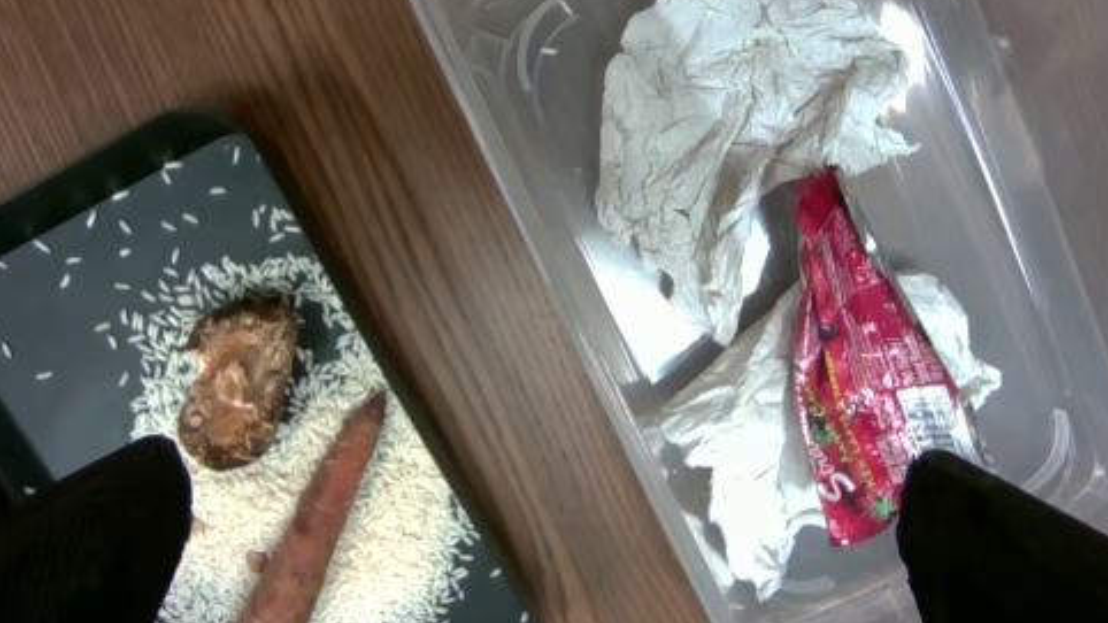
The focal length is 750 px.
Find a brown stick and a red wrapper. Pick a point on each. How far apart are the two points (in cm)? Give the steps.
Brown stick: pixel (286, 591), depth ~ 28.7 cm
Red wrapper: pixel (879, 401), depth ~ 27.3 cm
Offset in the image plane ~ 23.6 cm
Depth offset = 28.7 - 27.3 = 1.4 cm
Straight-line distance = sqrt(offset in the image plane**2 + depth offset**2) = sqrt(23.6**2 + 1.4**2) = 23.6 cm
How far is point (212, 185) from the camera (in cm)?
29.2
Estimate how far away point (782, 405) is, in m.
0.28
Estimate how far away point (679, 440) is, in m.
0.28
